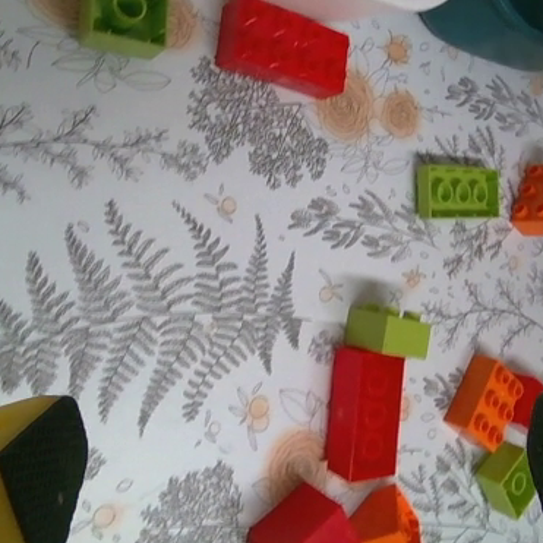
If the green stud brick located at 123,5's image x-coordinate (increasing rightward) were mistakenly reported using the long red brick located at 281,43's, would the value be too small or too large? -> too large
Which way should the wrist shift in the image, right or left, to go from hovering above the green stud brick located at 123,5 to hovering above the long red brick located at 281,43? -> right
